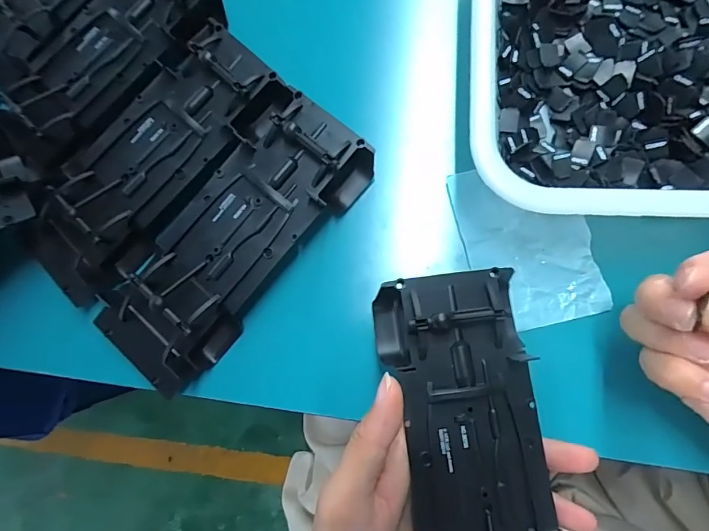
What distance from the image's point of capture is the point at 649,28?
24.4 centimetres

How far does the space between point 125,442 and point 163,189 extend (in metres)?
0.969

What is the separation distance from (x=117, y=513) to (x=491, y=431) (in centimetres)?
114.0

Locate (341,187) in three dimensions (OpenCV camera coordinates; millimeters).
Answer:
(-8, -49, 266)

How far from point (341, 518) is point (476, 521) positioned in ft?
0.225

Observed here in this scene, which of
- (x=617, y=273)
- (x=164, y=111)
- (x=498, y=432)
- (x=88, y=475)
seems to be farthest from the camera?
(x=88, y=475)

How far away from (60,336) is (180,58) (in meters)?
0.361

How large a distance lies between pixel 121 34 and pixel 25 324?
29.2 centimetres

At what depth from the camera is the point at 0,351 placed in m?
0.370

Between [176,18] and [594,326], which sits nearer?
[594,326]

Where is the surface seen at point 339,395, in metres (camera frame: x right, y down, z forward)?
(-0.010, 0.083, 0.271)

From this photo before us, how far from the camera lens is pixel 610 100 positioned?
0.825 ft

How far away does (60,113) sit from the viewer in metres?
0.287

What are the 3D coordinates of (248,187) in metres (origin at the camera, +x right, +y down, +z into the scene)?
(-0.064, -0.047, 0.255)

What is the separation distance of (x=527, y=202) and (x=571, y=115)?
89 millimetres

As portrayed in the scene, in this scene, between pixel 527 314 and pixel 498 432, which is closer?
pixel 498 432

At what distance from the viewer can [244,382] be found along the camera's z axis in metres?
0.262

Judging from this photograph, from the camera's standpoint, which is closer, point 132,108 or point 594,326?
point 594,326

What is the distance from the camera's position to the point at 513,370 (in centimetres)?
21.6

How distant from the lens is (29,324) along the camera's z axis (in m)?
0.416

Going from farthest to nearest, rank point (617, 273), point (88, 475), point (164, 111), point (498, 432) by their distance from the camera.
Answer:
point (88, 475)
point (164, 111)
point (617, 273)
point (498, 432)

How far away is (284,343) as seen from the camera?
270mm

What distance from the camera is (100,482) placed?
3.268 feet
